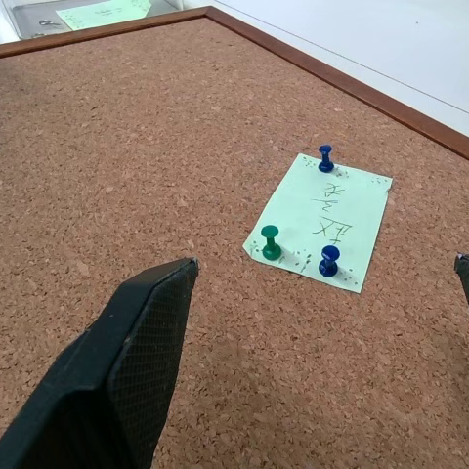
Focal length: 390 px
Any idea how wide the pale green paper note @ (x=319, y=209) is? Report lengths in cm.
5.1 cm
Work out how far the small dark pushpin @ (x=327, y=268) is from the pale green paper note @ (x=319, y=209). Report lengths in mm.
36 mm
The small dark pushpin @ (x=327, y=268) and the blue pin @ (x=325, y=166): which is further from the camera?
the blue pin
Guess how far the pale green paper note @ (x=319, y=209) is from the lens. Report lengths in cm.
17.6 cm
